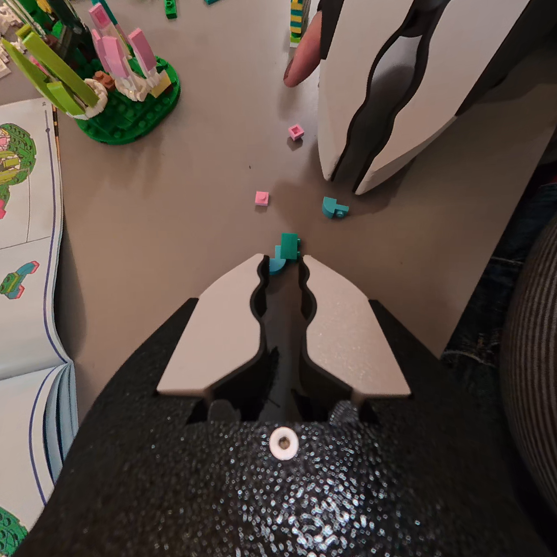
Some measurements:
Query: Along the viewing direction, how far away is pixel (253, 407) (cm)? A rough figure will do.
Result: 13
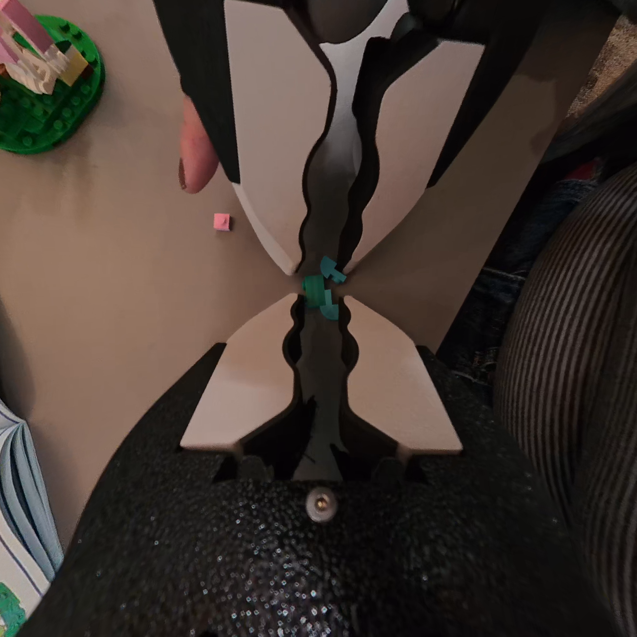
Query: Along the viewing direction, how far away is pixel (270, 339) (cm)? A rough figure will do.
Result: 10
